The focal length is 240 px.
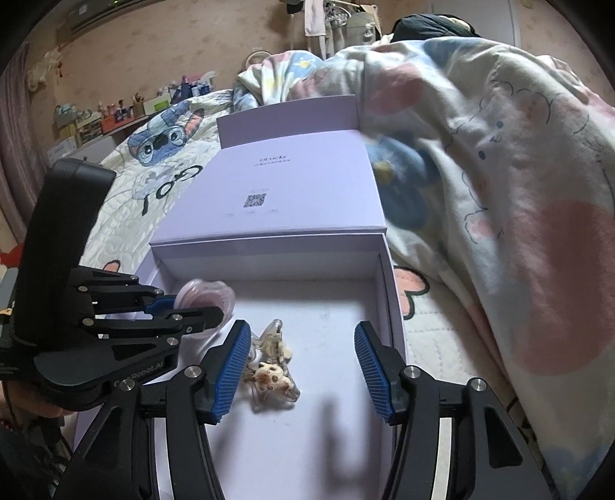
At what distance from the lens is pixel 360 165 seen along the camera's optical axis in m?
0.228

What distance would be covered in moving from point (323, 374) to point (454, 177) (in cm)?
19.9

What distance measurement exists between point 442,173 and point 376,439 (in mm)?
223

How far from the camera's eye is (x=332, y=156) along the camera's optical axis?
0.250m

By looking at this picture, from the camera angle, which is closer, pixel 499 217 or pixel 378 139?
pixel 499 217

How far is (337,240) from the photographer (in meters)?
0.177

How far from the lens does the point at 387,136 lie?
0.247m

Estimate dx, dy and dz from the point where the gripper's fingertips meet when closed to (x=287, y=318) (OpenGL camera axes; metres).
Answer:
(-0.014, -0.010, -0.064)

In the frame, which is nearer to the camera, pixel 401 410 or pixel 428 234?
pixel 401 410

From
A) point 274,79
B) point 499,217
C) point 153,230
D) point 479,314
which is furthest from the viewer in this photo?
point 274,79

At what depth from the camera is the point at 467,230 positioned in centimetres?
15.6

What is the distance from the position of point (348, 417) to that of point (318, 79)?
1.608ft

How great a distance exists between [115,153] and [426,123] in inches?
27.70

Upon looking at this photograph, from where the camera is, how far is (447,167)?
17.7 centimetres

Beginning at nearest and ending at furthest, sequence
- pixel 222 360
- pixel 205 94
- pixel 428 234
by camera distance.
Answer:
1. pixel 222 360
2. pixel 428 234
3. pixel 205 94

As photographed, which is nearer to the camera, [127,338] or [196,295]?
[127,338]

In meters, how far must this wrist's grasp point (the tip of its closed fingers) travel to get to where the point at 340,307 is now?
0.070

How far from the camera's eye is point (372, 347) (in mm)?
94

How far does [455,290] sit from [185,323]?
0.222 metres

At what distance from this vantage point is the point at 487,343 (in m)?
0.148

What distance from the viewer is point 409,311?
188mm

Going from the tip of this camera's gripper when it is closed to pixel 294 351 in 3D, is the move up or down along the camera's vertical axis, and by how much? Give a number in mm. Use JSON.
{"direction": "down", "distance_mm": 31}

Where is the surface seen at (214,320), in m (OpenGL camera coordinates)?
(-0.068, -0.044, -0.170)

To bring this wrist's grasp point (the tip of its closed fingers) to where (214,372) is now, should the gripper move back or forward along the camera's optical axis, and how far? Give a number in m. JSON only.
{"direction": "back", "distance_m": 0.054}

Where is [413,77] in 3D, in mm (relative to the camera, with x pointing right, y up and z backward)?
(126, 212, -187)

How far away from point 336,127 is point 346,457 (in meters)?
0.380

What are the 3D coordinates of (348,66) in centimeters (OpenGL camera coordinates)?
(7.4, 32.5, -28.8)
